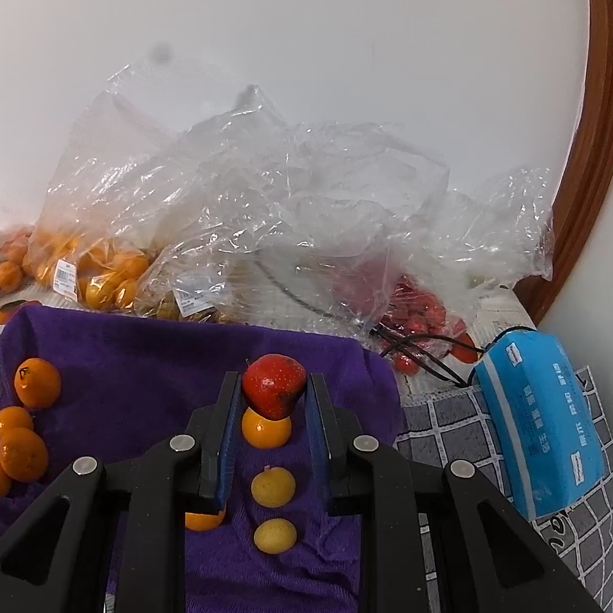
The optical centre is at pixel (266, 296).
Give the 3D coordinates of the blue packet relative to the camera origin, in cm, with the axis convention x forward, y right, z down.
16.7, 19.4, 7.7

